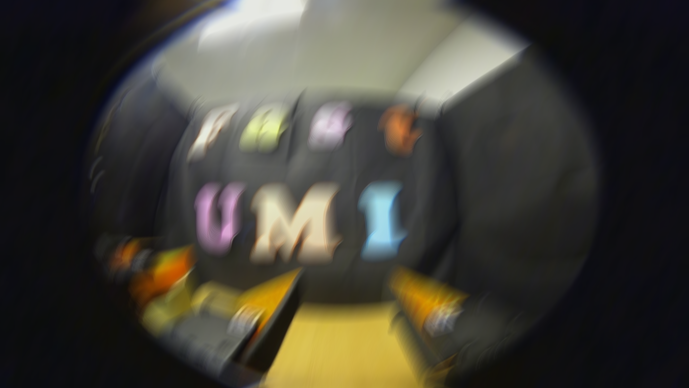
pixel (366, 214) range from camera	72.2 centimeters.
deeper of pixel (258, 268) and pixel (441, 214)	Pixel (441, 214).
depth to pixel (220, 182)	68.5 centimeters.
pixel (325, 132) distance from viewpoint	82.5 centimeters.
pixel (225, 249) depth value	62.4 centimeters.
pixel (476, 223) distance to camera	64.5 centimeters.
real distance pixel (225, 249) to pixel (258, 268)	19.3 centimeters.
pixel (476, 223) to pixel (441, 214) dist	19.8 centimeters.
